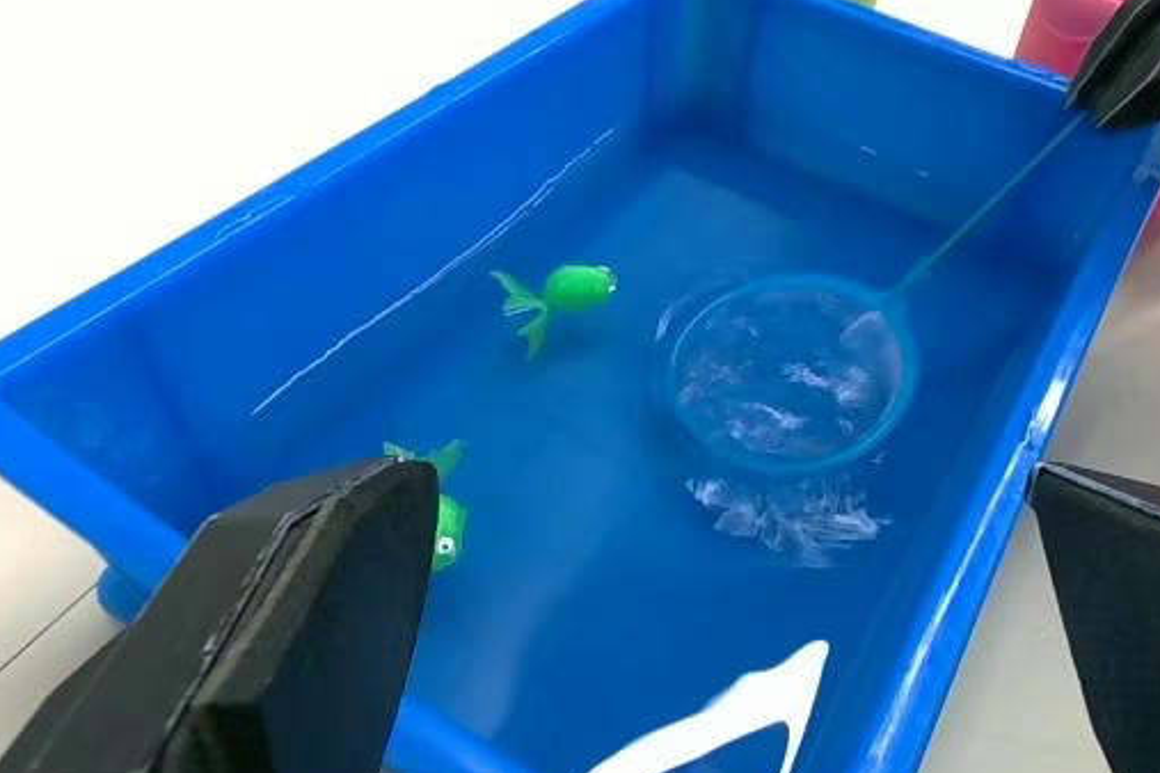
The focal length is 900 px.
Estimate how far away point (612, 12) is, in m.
0.293
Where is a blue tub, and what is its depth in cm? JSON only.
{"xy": [769, 723], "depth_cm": 20.3}
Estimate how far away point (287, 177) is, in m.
0.210
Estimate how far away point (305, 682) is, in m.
0.062
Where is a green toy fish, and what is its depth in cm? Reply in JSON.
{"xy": [577, 289], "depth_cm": 27.0}
